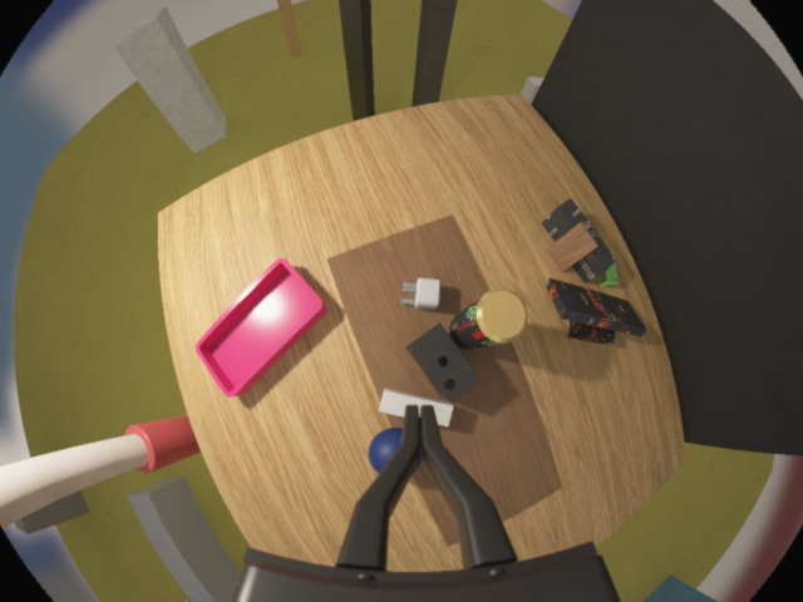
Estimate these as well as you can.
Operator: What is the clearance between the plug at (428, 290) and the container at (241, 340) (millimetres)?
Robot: 101 millimetres
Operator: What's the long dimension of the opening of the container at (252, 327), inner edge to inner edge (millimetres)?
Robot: 176 millimetres
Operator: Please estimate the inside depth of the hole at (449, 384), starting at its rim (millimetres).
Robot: 11 millimetres
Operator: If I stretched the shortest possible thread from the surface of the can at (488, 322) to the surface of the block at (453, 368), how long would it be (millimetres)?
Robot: 11 millimetres
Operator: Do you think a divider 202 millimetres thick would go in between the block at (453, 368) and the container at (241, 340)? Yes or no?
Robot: No
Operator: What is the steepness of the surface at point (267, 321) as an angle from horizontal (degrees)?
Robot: 0 deg
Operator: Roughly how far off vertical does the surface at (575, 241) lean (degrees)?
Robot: 23 deg
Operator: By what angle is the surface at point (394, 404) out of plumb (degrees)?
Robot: 90 deg
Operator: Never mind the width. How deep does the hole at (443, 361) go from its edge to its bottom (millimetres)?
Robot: 23 millimetres
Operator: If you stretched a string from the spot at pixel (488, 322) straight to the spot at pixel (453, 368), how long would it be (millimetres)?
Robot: 88 millimetres
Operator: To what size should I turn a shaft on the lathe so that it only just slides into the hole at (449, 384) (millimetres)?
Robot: 13 millimetres
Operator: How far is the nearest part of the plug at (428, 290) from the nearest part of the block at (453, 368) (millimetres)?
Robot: 24 millimetres
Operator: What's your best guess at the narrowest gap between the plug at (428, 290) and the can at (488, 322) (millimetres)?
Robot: 26 millimetres
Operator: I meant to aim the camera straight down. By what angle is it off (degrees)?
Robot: 12 deg
